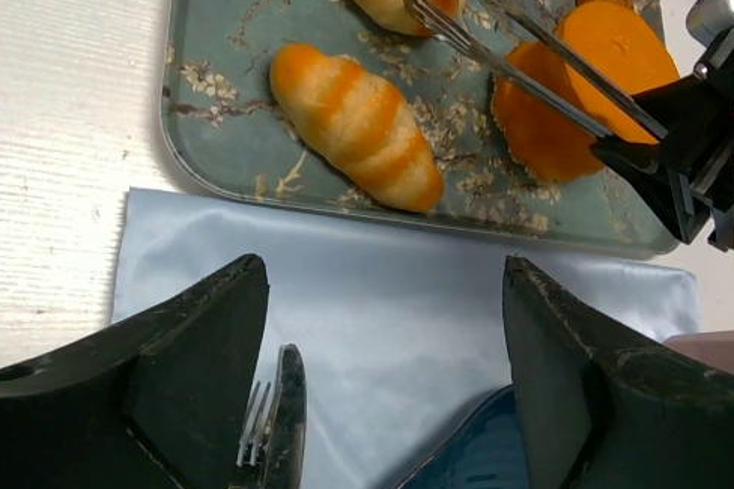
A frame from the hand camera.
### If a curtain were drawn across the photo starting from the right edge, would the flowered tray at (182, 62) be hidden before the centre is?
no

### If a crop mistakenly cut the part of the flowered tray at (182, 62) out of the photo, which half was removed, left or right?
left

